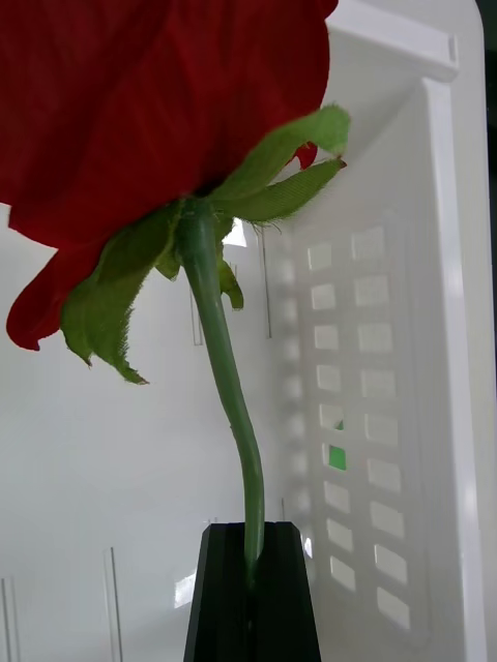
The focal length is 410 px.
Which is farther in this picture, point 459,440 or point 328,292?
point 328,292

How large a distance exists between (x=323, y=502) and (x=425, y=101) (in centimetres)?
23.5

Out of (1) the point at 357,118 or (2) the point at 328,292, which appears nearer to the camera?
(1) the point at 357,118

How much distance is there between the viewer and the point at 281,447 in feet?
0.871

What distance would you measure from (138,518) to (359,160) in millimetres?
231

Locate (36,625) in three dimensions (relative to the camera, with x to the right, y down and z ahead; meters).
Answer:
(-0.104, 0.148, 0.204)

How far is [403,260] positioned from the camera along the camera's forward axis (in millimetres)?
201

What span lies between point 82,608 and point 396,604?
17.0cm

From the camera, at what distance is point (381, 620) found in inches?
9.14

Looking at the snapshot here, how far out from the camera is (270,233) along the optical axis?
0.264 metres

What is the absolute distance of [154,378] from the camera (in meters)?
0.230

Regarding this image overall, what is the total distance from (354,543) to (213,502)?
0.294 feet

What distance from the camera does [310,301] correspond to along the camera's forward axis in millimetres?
263

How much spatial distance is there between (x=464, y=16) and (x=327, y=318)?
319 millimetres

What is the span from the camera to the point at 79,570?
21.2 centimetres

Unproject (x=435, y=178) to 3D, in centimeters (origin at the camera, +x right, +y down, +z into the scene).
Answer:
(8.7, -7.0, 18.4)

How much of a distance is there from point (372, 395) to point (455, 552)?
83 millimetres

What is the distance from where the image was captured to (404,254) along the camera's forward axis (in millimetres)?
200

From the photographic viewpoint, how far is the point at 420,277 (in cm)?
19.3

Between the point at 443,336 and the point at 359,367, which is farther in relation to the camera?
the point at 359,367

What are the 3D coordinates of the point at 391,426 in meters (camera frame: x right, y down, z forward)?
(0.079, 0.050, 0.215)
